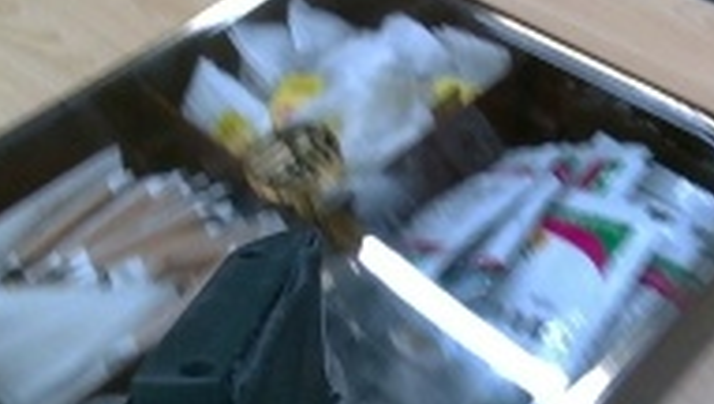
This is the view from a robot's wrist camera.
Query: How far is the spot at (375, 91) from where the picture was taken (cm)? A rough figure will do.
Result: 34 centimetres
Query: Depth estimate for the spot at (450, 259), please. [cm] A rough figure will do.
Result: 28 centimetres
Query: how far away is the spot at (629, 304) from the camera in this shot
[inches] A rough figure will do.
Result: 10 inches
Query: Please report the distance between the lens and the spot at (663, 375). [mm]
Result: 263 millimetres
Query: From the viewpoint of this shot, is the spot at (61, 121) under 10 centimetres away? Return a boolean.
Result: false
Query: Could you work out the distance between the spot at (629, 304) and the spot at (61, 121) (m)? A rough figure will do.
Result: 0.24 metres
